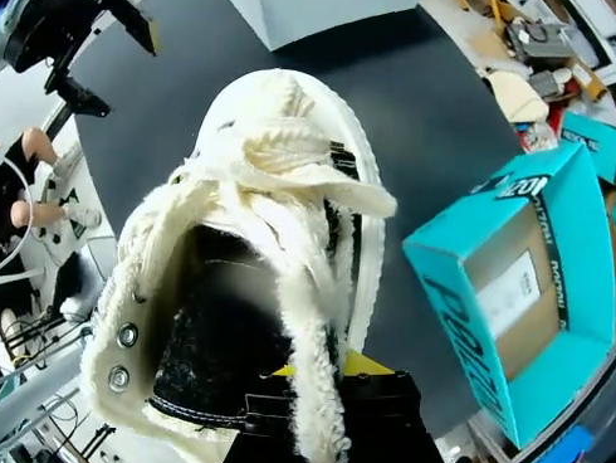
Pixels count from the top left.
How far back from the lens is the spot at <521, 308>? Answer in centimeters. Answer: 35.6 cm
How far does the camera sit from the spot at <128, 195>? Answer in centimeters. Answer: 35.9 cm
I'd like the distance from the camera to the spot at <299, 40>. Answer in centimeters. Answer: 34.6 cm
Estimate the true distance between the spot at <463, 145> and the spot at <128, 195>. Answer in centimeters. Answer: 53.9 cm
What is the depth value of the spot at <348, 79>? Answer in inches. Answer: 13.8 in
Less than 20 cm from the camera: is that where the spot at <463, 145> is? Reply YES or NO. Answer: NO
